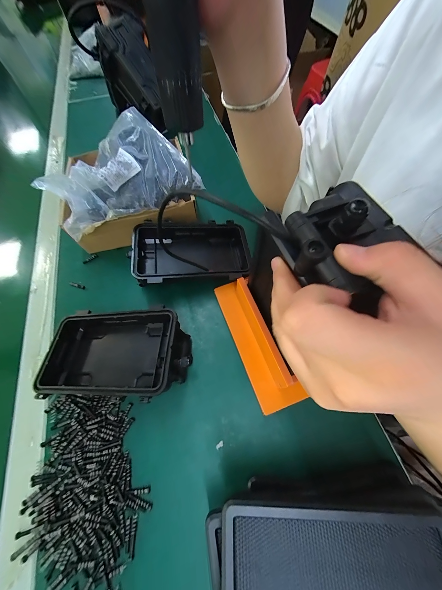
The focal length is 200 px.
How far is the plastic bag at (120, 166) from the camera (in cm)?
31.6
